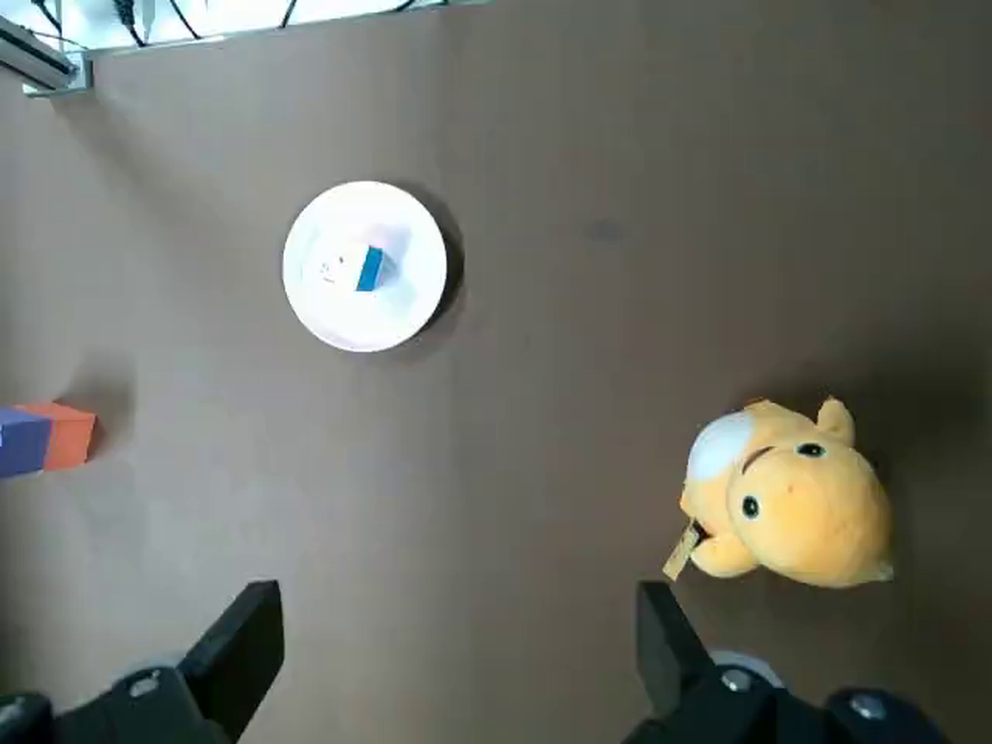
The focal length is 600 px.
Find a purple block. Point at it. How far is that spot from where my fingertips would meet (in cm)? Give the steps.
Where the fingertips would meet: pixel (465, 585), depth: about 15.6 cm
Purple block: pixel (25, 433), depth: about 62.5 cm
Forward = object depth - fingertip depth = 62.5 - 15.6 = 46.9 cm
Right of the fingertips: about -48.8 cm
Down from the fingertips: about 0.7 cm
Distance = sqrt(forward^2 + right^2 + down^2) = sqrt(46.9^2 + (-48.8)^2 + 0.7^2) = 67.7 cm
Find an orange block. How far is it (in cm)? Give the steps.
Pixel: (73, 425)
Edges: (55, 403), (61, 468)
Apparent size = sqrt((61 - 55)^2 + (468 - 403)^2) = 65 px
Actual size: about 7.7 cm
Depth = focal length * actual size / apparent size = 600 * 7.7 / 65 = 71.1 cm
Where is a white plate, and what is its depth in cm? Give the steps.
Pixel: (352, 321)
Edges: (365, 182), (365, 351)
Apparent size = 351 - 182 = 169 px
Actual size: about 18.4 cm
Depth = focal length * actual size / apparent size = 600 * 18.4 / 169 = 65.3 cm
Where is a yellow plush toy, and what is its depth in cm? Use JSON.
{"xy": [780, 496], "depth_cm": 42.9}
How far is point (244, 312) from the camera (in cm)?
68.8
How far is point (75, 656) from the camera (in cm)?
72.9
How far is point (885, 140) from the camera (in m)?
0.60
